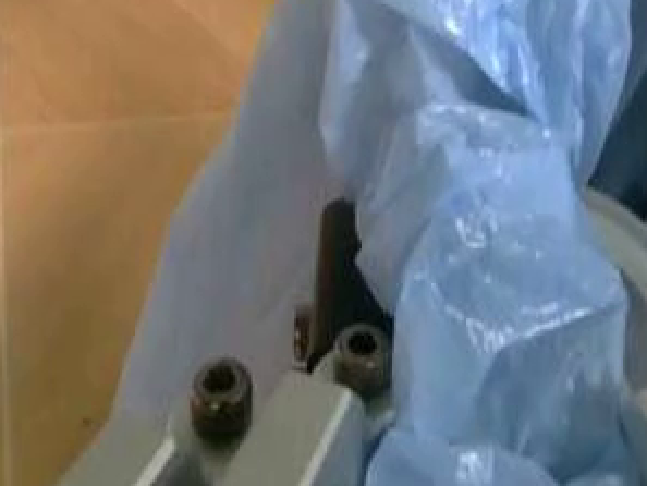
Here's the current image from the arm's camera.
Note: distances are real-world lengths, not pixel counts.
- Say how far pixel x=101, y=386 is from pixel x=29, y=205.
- 9.7cm
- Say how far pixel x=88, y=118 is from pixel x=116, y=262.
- 8.1cm
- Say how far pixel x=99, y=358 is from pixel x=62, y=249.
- 5.7cm
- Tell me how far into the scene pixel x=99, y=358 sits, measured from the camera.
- 41.3cm
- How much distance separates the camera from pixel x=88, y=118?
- 46.8cm
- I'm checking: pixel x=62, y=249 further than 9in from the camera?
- yes
